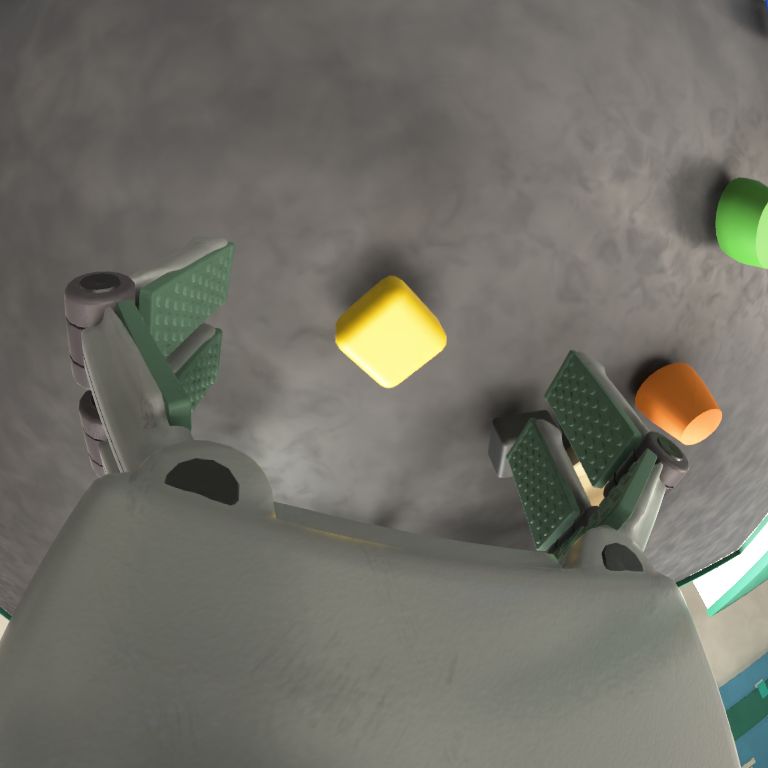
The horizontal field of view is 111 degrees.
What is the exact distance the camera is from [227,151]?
22.4 centimetres

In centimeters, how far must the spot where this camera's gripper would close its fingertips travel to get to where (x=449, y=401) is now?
24.4

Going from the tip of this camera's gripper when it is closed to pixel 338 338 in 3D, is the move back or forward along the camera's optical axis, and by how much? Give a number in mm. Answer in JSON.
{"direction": "forward", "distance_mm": 128}

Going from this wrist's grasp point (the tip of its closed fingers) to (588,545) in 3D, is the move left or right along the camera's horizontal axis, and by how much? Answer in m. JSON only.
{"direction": "right", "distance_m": 0.027}

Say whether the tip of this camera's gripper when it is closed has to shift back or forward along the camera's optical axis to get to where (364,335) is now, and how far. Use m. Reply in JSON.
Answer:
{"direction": "forward", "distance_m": 0.123}

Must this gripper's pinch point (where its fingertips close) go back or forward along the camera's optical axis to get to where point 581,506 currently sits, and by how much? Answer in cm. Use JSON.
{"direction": "back", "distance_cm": 2.2}

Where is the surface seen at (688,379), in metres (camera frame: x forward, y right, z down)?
(0.326, 0.315, -0.005)

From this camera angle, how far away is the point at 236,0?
0.526 feet

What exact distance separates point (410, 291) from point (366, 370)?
61mm

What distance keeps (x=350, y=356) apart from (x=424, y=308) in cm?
5.9

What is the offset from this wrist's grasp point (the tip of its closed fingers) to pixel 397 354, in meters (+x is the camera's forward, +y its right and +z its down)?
(0.134, 0.007, -0.013)

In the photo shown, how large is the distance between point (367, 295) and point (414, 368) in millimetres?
59

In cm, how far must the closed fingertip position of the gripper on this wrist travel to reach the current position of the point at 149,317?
7.6

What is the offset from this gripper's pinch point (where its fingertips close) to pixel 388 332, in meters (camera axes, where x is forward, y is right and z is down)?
(0.124, 0.001, -0.026)

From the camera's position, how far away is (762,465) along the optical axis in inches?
22.66

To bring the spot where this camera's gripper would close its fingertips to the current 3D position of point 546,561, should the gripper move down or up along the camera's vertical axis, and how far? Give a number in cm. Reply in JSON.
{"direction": "down", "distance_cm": 3.2}

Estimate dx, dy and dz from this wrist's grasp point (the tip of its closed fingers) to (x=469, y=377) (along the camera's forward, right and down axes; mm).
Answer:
(223, 75, 1)

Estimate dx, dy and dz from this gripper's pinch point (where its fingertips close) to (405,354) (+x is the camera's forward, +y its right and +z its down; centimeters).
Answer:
(13.5, 1.3, -1.3)

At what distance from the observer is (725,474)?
55.0cm

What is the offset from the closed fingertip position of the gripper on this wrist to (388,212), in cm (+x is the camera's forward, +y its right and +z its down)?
(13.4, 0.1, -11.4)
